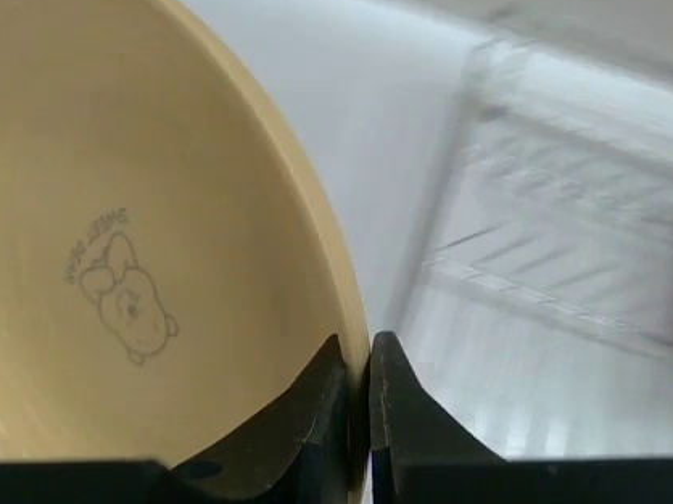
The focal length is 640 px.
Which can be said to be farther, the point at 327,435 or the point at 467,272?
the point at 467,272

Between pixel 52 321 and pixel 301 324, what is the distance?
3.97 inches

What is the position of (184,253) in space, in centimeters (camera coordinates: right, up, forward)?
(-4.3, -0.1, 18.4)

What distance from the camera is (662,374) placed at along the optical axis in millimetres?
477

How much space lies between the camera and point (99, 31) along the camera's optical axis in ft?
0.546

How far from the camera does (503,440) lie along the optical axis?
451 mm

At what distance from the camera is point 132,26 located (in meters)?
0.159

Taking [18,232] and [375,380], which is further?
[18,232]

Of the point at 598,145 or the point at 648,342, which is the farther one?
the point at 598,145

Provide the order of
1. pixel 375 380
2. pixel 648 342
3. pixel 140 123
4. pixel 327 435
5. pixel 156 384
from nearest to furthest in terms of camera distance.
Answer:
pixel 327 435 → pixel 375 380 → pixel 140 123 → pixel 156 384 → pixel 648 342

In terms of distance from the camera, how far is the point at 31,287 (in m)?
0.219

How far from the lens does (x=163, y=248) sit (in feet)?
0.615

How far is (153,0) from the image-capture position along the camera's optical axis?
0.484 feet

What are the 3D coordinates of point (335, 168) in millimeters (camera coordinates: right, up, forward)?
(0, 68, 523)

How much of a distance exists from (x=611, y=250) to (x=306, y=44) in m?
0.317

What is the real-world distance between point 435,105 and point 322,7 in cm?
14.0

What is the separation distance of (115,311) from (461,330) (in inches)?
12.76

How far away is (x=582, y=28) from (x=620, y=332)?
288 mm

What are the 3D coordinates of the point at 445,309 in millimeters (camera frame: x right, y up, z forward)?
(84, -45, 485)

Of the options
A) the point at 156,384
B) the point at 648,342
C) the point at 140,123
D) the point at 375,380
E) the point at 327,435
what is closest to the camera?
the point at 327,435

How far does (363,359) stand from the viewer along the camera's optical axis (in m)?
0.125

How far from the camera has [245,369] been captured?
184 mm

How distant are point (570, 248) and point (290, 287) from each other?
404mm
